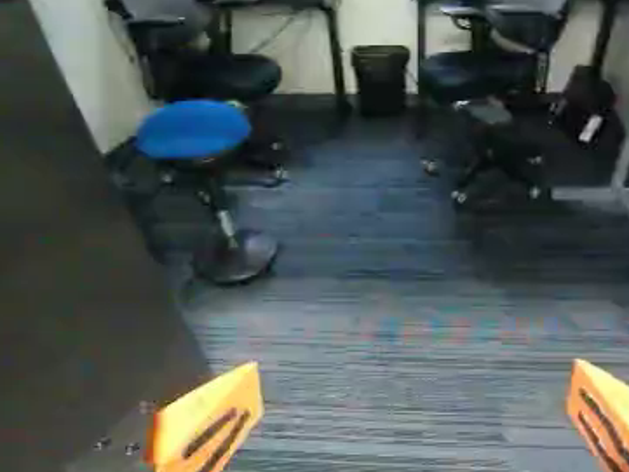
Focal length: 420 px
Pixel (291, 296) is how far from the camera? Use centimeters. 149.4 centimeters
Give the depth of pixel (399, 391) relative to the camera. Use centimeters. 110.1 centimeters
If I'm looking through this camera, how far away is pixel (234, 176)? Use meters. 2.330 meters
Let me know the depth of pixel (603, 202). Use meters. 1.664 meters
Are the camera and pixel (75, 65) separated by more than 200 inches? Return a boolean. False
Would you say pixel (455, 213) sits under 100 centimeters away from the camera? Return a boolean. False
